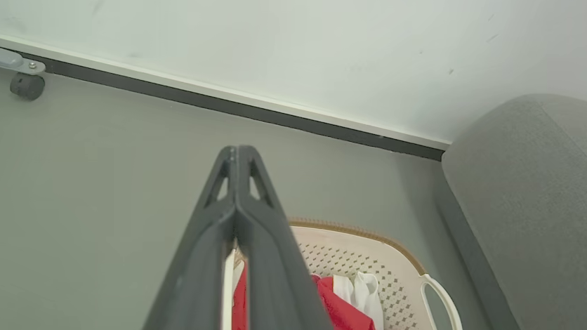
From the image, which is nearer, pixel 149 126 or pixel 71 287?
pixel 71 287

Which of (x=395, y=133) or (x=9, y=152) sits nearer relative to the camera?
(x=9, y=152)

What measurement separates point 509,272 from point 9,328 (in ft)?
2.431

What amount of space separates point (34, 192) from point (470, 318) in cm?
80.0

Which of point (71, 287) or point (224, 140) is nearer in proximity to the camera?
point (71, 287)

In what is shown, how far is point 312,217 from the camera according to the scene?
701 millimetres

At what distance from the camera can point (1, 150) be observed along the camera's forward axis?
20.55 inches

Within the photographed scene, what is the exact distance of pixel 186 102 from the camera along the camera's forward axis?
76.8 cm

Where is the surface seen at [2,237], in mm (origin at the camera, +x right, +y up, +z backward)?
(-428, -111, -443)

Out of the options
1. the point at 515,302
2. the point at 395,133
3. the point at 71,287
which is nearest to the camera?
the point at 71,287

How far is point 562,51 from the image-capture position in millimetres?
772

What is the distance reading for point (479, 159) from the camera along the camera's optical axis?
0.710 meters

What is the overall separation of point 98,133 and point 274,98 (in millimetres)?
389

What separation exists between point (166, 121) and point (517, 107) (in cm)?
68.4

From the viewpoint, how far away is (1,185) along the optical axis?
0.488 meters

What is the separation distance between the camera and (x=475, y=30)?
718 mm

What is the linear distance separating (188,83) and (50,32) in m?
0.301

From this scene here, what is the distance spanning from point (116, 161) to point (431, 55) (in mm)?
668

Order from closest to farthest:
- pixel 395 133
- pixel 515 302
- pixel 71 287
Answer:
1. pixel 71 287
2. pixel 515 302
3. pixel 395 133

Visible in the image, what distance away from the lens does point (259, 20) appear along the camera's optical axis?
65.2 cm

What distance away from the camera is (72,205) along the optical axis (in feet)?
1.700

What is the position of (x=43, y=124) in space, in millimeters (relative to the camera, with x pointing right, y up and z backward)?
(-480, 76, -588)

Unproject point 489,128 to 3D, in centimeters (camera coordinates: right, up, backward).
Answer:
(36.8, 7.0, -71.3)
